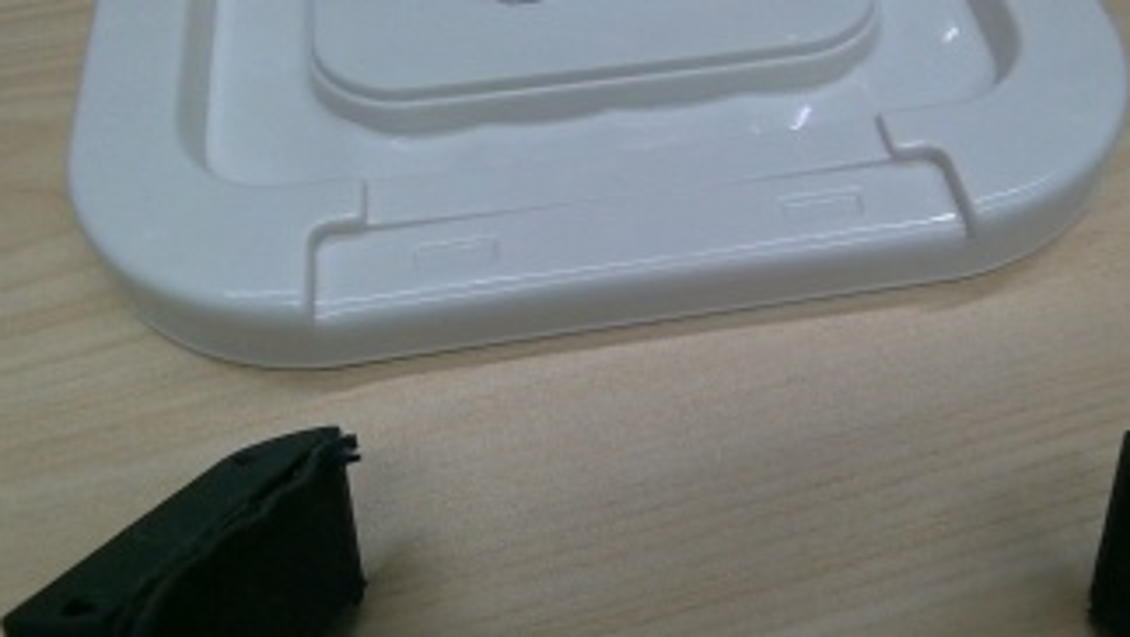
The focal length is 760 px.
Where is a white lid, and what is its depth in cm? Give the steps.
Pixel: (386, 176)
Edges: (75, 183), (1089, 183)
Apparent size = 1089 - 75 = 1014 px
Actual size ~ 15.4 cm
Distance from the camera = focal length * actual size / apparent size = 760 * 15.4 / 1014 = 11.5 cm
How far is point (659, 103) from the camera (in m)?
0.127
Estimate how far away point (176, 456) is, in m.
0.108
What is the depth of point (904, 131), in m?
0.117
